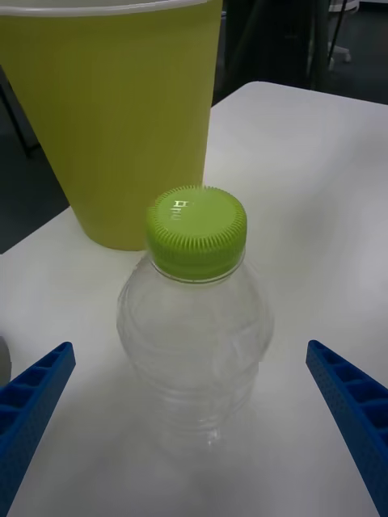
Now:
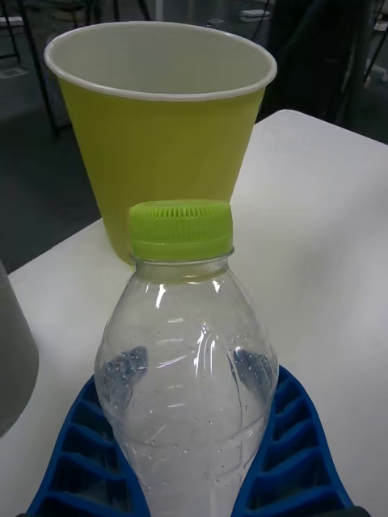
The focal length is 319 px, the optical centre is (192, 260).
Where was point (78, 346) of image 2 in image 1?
[55, 340]
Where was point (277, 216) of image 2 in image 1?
[260, 179]
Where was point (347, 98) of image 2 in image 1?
[314, 71]
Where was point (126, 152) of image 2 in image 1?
[71, 97]
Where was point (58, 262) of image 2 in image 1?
[26, 257]
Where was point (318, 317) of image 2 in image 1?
[321, 271]
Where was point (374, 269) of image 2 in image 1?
[373, 215]
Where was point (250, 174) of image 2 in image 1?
[226, 144]
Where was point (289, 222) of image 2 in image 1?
[274, 183]
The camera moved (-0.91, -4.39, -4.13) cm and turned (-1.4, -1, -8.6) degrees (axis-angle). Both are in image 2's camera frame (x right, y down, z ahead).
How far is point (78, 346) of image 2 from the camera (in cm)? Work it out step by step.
In image 1: (55, 340)
Lens distortion: small
With the camera's turn undone = (55, 340) rotated by (1.4, 1, 8.6) degrees = (53, 311)
Parallax in y = 311 - 346 = -35 px
Pixels from centre = 311 - 260 = 51 px
Depth = (focal length * move down - pixels from centre * move ahead) / parallax = (319 * (-4.39) - 51 * (-4.13)) / (-35) = (-1400.41 - (-210.63)) / (-35) = -1189.78 / (-35) = 34.0 cm
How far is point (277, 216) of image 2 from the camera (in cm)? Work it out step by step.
In image 1: (260, 179)
Lens distortion: small
With the camera's turn undone = (260, 179) rotated by (1.4, 1, 8.6) degrees = (278, 182)
Parallax in y = 182 - 216 = -34 px
Pixels from centre = 182 - 260 = -78 px
Depth = (focal length * move down - pixels from centre * move ahead) / parallax = (319 * (-4.39) - (-78) * (-4.13)) / (-34) = (-1400.41 - 322.14) / (-34) = -1722.55 / (-34) = 50.7 cm
